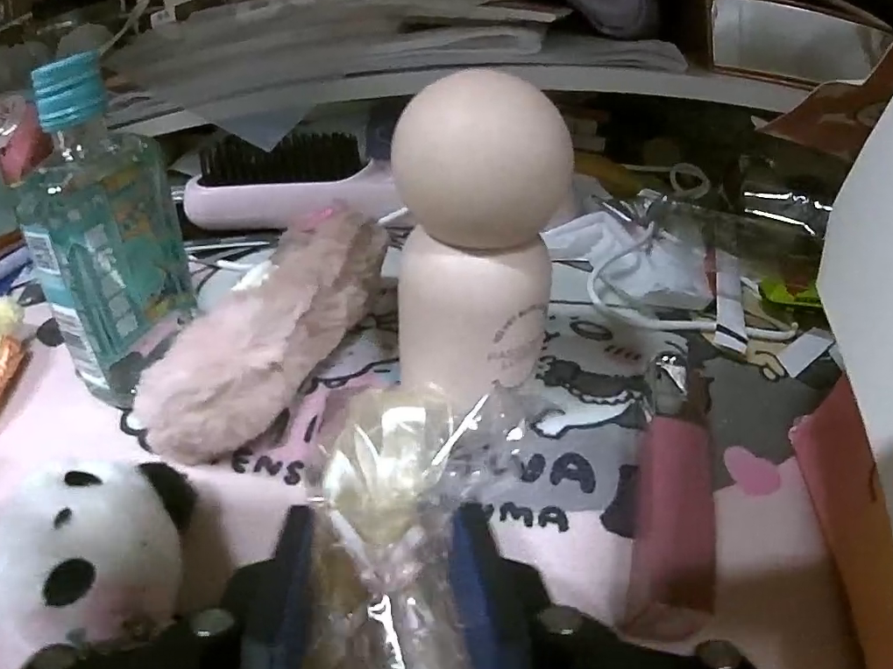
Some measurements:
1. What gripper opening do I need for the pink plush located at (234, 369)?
31 millimetres
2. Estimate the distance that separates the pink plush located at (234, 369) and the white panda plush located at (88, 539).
53 millimetres
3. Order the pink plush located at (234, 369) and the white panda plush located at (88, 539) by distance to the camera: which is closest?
the white panda plush
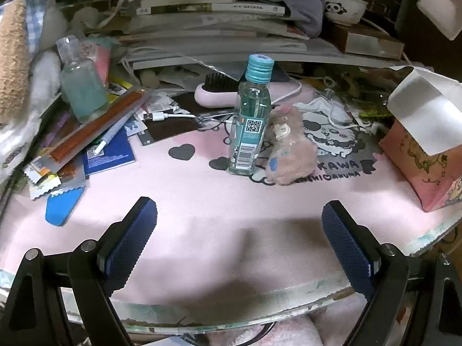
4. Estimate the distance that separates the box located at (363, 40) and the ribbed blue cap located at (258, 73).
322 millimetres
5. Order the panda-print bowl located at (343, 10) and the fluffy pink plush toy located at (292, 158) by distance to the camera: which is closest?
the fluffy pink plush toy
